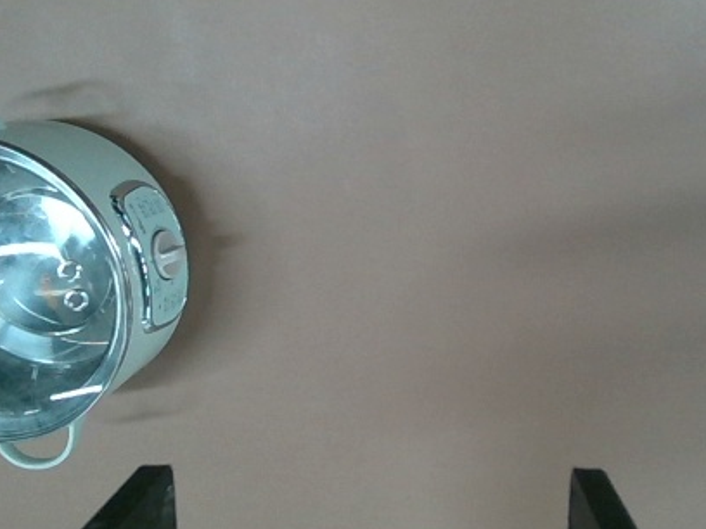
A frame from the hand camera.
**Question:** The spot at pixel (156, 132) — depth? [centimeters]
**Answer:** Roughly 61.9cm from the viewpoint.

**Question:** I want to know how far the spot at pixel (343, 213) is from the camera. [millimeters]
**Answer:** The spot at pixel (343, 213) sits about 616mm away.

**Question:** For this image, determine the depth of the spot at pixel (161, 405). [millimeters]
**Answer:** Roughly 686mm from the viewpoint.

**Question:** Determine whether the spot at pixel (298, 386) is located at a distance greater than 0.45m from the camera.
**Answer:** Yes

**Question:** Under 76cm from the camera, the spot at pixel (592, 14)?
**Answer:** Yes

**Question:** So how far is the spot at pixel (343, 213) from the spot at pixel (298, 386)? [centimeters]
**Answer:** Somewhere around 17.8cm.

